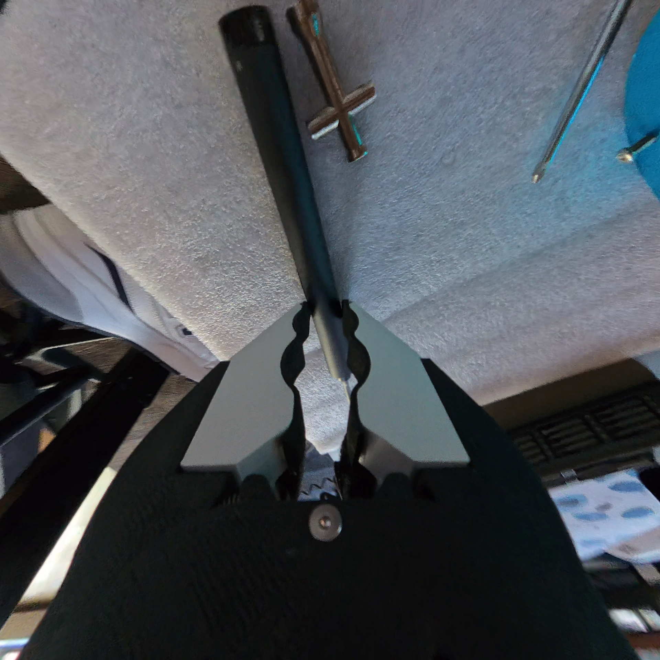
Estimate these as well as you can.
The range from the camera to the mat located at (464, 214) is 5.0 inches.
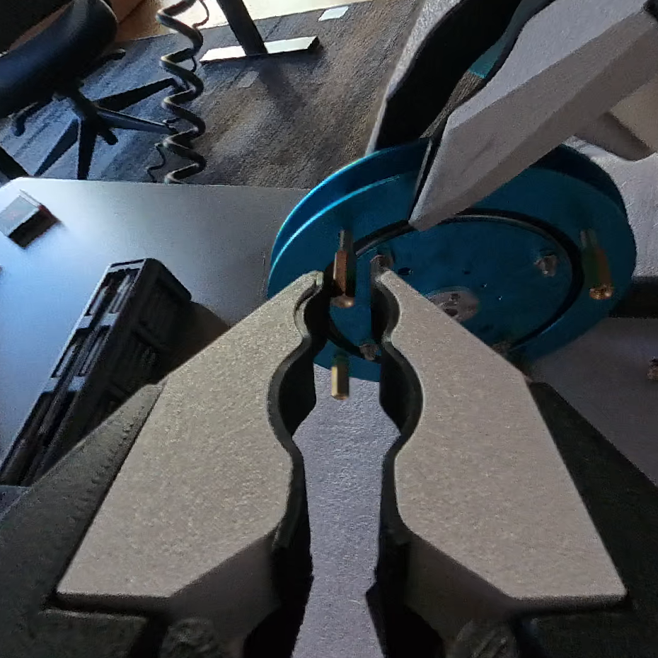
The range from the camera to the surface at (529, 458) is 3.1 inches.
